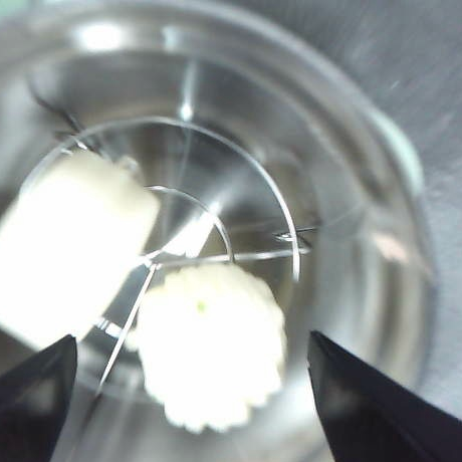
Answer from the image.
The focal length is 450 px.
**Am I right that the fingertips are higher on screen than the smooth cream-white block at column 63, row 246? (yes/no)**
no

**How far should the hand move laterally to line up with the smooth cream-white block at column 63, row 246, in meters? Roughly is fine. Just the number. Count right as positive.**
-0.04

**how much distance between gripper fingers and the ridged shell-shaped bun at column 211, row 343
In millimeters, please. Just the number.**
20

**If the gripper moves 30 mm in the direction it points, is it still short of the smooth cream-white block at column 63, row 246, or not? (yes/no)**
no

